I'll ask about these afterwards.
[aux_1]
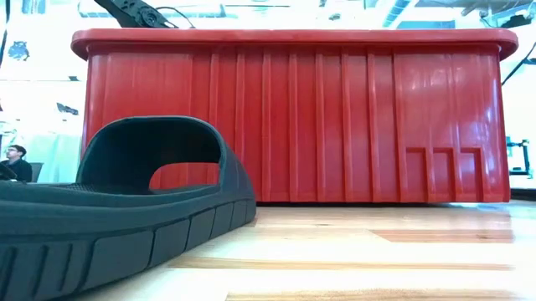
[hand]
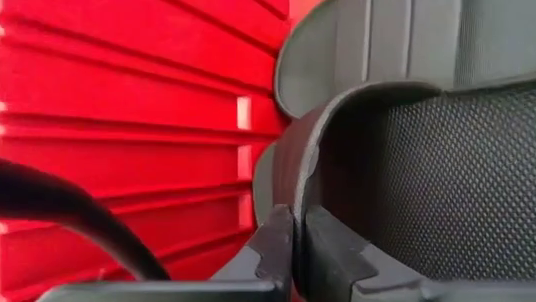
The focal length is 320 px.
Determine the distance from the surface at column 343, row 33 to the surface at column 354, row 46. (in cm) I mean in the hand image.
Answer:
1.2 centimeters
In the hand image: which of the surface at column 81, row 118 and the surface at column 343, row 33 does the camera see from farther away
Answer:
the surface at column 343, row 33
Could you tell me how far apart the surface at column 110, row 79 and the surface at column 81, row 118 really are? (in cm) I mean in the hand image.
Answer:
2.2 centimeters
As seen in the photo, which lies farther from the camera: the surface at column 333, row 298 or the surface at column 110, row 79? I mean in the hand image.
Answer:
the surface at column 110, row 79
